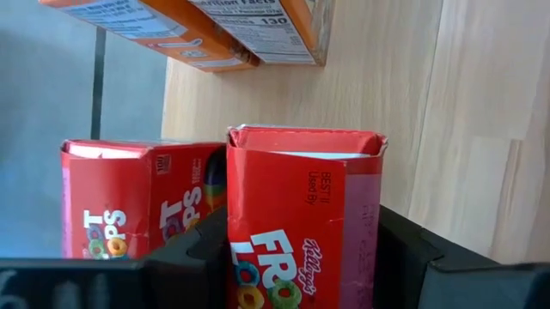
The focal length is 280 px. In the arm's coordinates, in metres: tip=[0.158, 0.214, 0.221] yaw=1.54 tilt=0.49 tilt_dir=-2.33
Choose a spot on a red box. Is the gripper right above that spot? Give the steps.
Red box: at (304, 172)
Going straight down, the gripper lands at: (302, 205)
Error right in the picture ≈ 0.013 m
Error up in the picture ≈ 0.017 m
Picture right, in the arm's axes = (cos(yaw), sin(yaw)) = (cos(1.54), sin(1.54)) = (0.031, 1.000)
Picture up, in the arm's axes = (-sin(yaw), cos(yaw)) = (-1.000, 0.031)
Move = error right × picture right + error up × picture up = 0.013 × (0.031, 1.000) + 0.017 × (-1.000, 0.031) = (-0.017, 0.014) m
New position = tip + move = (0.158, 0.214) + (-0.017, 0.014) = (0.141, 0.228) m
Length of the move = √((-0.017)² + 0.014²) = 0.022 m
Lined up (within 0.02 m)? 0.022 ≥ 0.02, so no
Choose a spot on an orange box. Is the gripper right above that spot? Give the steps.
Orange box: at (163, 24)
Going straight down, the gripper lands at: (302, 205)
Error right in the picture ≈ -0.059 m
Error up in the picture ≈ 0.076 m
Picture right, in the arm's axes = (cos(yaw), sin(yaw)) = (cos(1.54), sin(1.54)) = (0.031, 1.000)
Picture up, in the arm's axes = (-sin(yaw), cos(yaw)) = (-1.000, 0.031)
Move = error right × picture right + error up × picture up = -0.059 × (0.031, 1.000) + 0.076 × (-1.000, 0.031) = (-0.078, -0.057) m
New position = tip + move = (0.158, 0.214) + (-0.078, -0.057) = (0.080, 0.157) m
Length of the move = √((-0.078)² + (-0.057)²) = 0.097 m
Lined up (within 0.02 m)? 0.097 ≥ 0.02, so no
